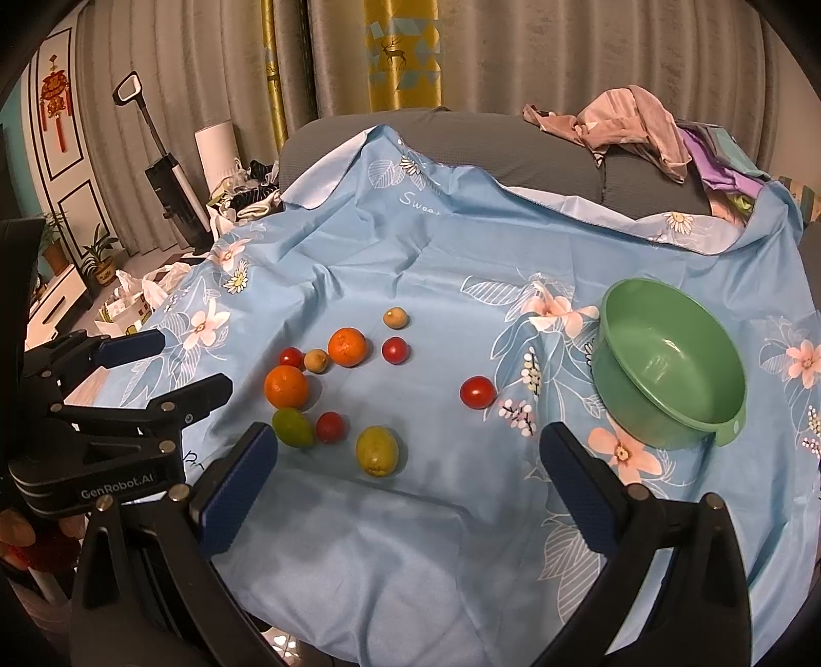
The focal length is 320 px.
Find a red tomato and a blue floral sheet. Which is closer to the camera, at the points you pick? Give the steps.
Red tomato: pixel (477, 392), depth ≈ 28.2 cm
Blue floral sheet: pixel (460, 559), depth ≈ 17.7 cm
Compare the depths: 17.7 < 28.2
Closer: blue floral sheet
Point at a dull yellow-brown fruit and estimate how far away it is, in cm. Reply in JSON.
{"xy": [394, 318], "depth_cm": 36.7}
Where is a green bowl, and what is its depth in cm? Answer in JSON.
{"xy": [668, 371], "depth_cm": 29.0}
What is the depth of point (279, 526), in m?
0.209
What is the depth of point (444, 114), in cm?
58.4
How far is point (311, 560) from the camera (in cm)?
19.1
